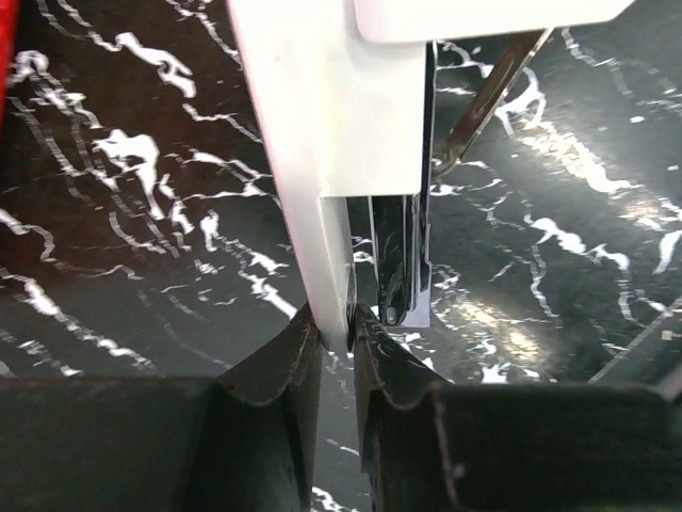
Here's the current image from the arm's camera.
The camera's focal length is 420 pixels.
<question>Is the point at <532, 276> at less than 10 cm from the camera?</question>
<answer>No</answer>
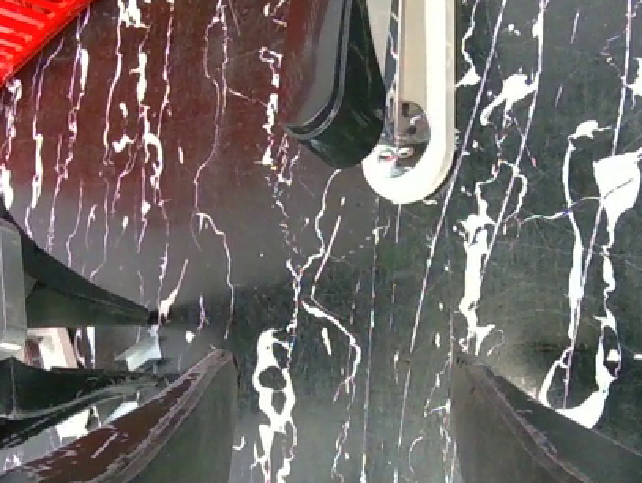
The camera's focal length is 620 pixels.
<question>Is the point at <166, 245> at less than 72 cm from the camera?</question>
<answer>Yes</answer>
